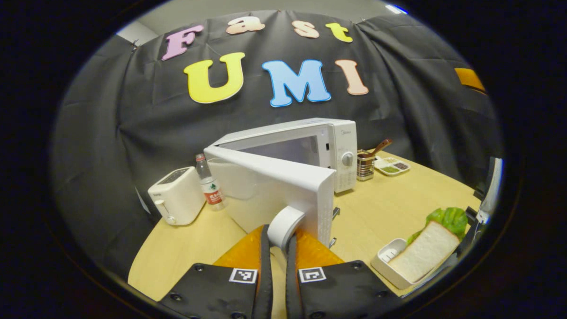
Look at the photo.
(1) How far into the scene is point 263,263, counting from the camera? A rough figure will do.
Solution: 76 mm
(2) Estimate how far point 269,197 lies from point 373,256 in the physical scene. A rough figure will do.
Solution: 298 mm
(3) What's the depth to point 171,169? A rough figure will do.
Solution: 670 mm
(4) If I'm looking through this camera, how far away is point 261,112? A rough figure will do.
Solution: 740 mm
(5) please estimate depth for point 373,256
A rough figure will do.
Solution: 222 mm
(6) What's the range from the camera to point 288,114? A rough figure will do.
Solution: 774 mm
